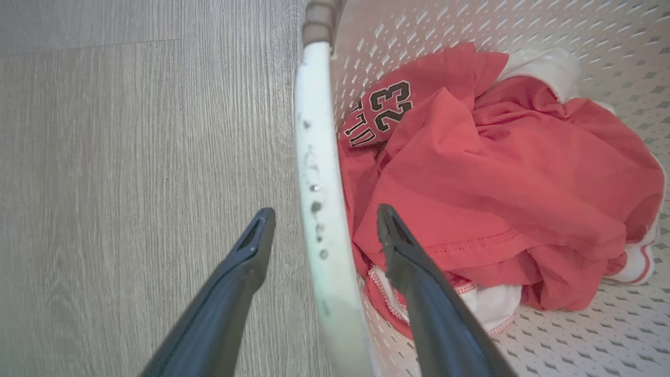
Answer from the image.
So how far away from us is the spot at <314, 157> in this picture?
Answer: Approx. 6.8 centimeters.
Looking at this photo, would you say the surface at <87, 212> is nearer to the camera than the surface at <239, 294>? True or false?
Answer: False.
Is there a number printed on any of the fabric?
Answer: Yes, there is.
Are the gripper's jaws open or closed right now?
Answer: Open
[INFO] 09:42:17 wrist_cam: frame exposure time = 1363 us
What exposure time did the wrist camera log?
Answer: 1363 us
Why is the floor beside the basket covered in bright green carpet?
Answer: The floor isn't green carpet; it's a greyish wood-look surface.
